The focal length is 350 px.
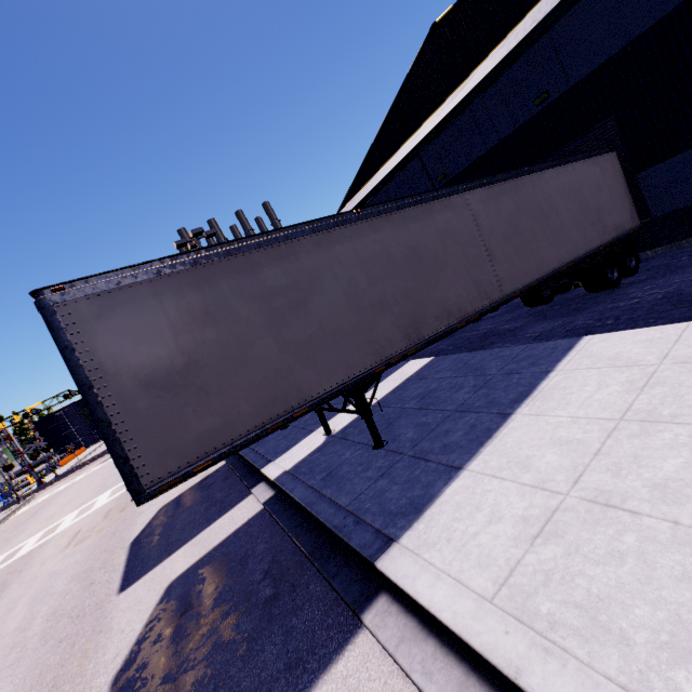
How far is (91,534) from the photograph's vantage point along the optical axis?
11.1 metres

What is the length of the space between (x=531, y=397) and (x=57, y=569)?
41.8ft

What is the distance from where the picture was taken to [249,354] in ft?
16.7

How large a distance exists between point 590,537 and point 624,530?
241 mm

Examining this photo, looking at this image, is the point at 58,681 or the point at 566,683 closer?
the point at 566,683

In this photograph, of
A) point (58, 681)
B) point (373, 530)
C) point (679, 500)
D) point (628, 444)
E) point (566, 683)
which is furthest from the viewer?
point (58, 681)

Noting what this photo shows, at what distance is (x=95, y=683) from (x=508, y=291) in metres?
9.54

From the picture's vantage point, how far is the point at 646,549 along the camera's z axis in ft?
8.11

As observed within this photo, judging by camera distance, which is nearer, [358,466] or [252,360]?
[252,360]

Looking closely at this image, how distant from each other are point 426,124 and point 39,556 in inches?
810

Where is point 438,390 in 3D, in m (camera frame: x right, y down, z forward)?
(1.92, 0.93, 7.20)

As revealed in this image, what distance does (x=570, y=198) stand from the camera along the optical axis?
9.57 meters

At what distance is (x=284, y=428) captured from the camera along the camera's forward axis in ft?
33.8

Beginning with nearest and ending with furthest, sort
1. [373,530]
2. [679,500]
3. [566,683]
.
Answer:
[566,683] → [679,500] → [373,530]

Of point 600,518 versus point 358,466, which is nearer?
point 600,518

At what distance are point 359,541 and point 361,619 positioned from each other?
0.78 metres

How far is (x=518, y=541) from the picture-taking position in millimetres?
3035

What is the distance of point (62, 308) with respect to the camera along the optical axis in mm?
4141

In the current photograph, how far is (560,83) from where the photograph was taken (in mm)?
11484

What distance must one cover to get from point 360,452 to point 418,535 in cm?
266

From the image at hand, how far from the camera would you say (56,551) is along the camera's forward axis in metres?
11.2

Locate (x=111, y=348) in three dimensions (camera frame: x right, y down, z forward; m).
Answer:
(-2.92, 0.03, 4.32)

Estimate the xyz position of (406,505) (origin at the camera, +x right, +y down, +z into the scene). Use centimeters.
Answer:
(74, 196, 425)
